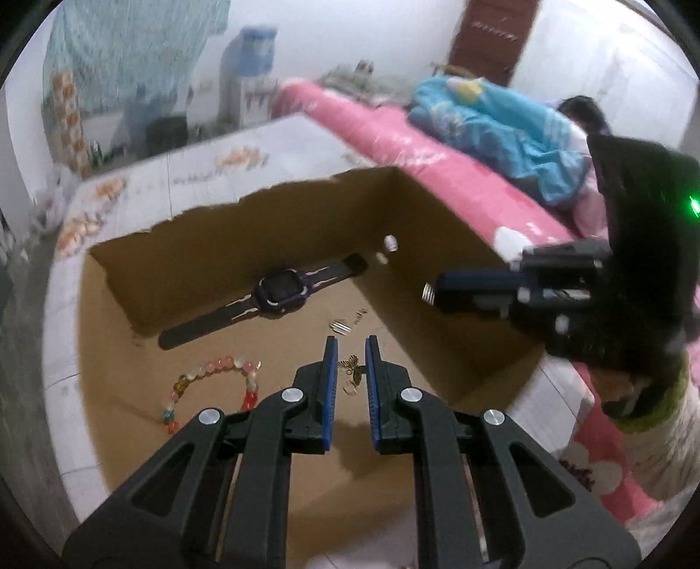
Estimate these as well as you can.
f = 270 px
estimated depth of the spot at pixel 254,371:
21 centimetres
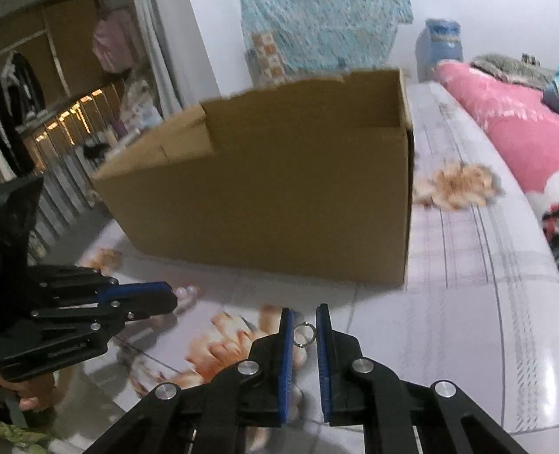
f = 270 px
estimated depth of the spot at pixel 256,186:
16 centimetres
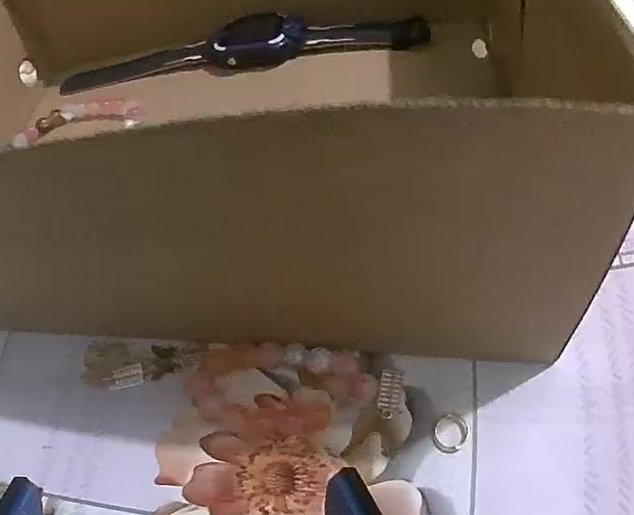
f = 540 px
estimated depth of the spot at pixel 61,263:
16 centimetres
